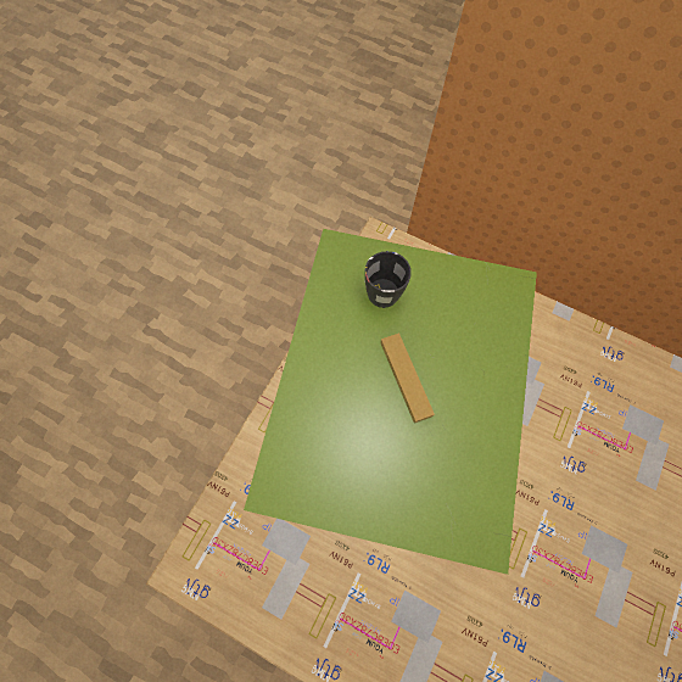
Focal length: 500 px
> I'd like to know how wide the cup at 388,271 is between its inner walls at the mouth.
2.2 inches
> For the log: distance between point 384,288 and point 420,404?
6.9 inches
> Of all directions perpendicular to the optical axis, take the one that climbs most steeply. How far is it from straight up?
69°
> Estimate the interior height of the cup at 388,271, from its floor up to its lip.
2.4 inches
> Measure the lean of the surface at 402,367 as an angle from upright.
89°
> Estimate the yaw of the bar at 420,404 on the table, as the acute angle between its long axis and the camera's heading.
23°
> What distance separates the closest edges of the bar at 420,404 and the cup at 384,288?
1.7 inches
